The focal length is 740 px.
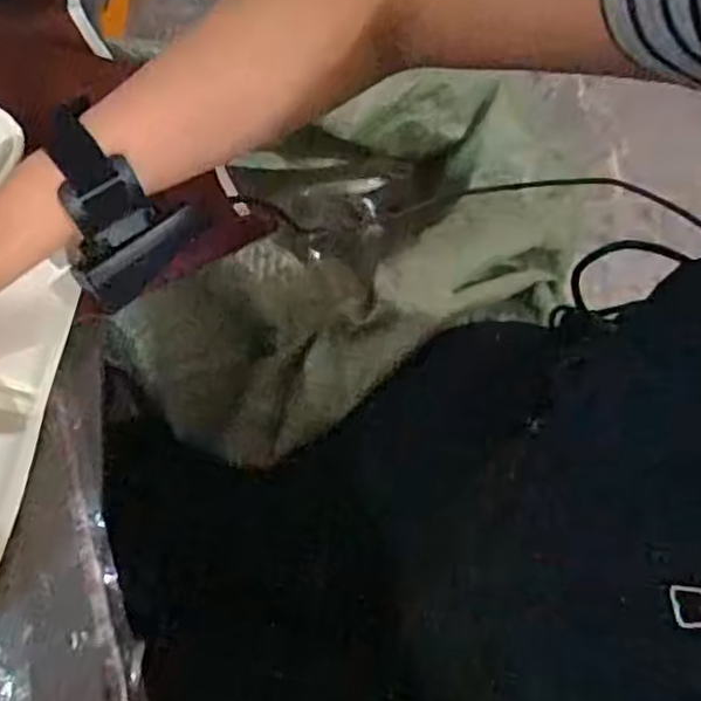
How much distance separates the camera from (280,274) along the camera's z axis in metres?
0.858

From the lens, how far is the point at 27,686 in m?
0.322

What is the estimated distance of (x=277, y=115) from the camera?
1.152 ft

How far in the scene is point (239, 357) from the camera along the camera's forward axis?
549 mm

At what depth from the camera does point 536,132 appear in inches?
31.70

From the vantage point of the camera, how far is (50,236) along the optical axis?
0.320 m

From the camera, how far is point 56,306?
0.378m

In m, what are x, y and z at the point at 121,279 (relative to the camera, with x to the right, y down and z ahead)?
(-0.123, -0.039, 0.375)

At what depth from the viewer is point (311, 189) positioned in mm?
884

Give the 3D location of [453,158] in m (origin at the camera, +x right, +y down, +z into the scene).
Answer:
(0.108, -0.216, 0.814)

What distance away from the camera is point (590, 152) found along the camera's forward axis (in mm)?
810

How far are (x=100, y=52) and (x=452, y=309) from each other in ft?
1.073

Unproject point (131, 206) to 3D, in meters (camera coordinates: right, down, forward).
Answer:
(-0.107, -0.071, 0.339)

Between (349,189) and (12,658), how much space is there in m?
0.680
